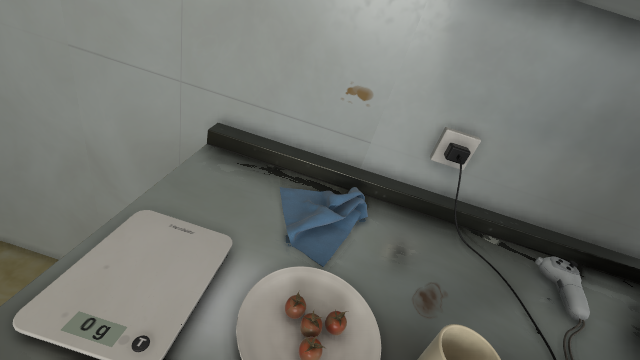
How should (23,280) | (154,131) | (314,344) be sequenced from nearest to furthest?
1. (314,344)
2. (154,131)
3. (23,280)

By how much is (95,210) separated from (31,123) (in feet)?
1.070

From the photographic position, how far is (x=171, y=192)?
0.576 meters

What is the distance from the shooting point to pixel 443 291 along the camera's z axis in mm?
550

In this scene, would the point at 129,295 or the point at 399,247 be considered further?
the point at 399,247

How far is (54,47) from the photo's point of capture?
0.764 metres

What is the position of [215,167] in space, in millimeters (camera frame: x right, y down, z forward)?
(-241, -29, 683)

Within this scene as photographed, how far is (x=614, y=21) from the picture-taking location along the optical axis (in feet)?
1.803

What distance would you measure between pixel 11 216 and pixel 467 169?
1.620m

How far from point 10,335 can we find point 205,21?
638 millimetres

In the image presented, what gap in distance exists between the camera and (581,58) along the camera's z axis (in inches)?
23.07

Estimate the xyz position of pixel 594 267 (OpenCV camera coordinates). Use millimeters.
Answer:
(694, 221, 748)

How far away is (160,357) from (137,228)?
0.693 ft

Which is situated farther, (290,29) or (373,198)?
(373,198)

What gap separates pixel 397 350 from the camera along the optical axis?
42.9 centimetres

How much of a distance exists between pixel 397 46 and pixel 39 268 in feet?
5.049

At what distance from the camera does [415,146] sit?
0.733 meters

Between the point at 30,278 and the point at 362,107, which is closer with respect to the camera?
the point at 362,107

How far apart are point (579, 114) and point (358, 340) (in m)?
0.661

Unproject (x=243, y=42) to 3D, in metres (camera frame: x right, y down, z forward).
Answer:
(-0.176, -0.316, 0.679)

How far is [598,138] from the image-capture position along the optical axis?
65.3 cm

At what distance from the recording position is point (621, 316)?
62.6 centimetres

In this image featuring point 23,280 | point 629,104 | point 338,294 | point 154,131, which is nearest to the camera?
point 338,294
